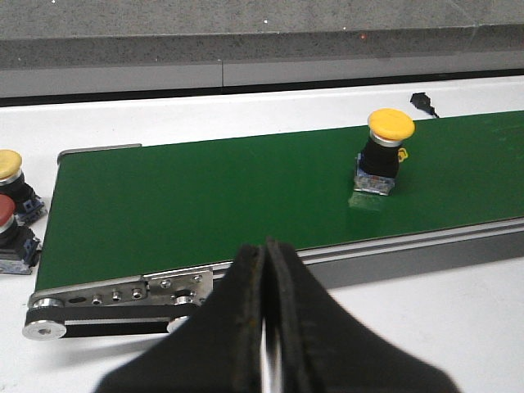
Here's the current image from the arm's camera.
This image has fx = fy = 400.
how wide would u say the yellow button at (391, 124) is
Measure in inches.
1.5 in
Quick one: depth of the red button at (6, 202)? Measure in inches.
13.5 in
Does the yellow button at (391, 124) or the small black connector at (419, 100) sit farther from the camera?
The small black connector
